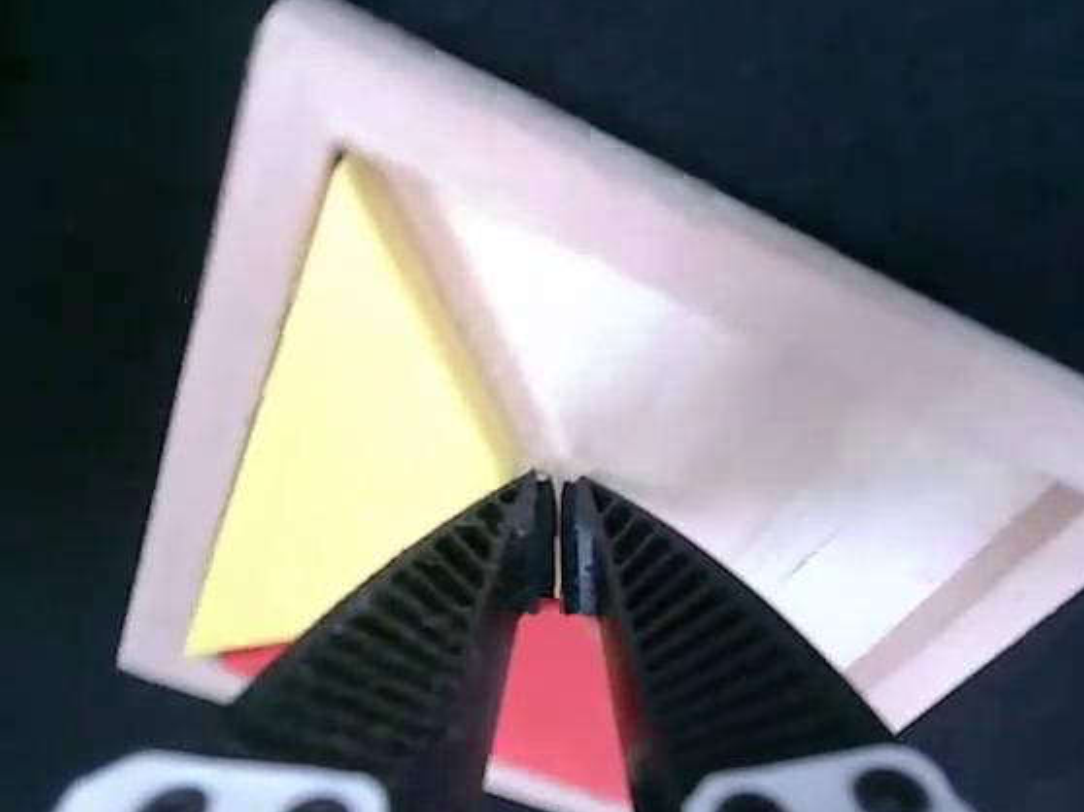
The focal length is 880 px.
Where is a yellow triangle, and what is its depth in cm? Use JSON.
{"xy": [352, 426], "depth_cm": 12.4}
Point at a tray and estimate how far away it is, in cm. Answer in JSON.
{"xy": [680, 185], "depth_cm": 10.4}
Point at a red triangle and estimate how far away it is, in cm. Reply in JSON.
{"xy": [554, 698], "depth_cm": 15.4}
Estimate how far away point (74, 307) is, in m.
0.118
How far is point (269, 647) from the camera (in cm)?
15.4
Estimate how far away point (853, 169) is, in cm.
10.3
